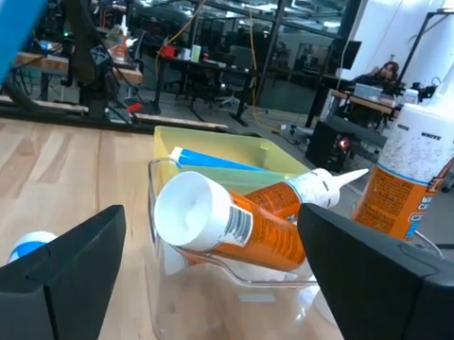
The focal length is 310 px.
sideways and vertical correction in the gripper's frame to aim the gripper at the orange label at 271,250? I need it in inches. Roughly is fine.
Right: 2 in, down: 3 in
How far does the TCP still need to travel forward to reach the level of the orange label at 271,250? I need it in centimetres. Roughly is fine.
9 cm
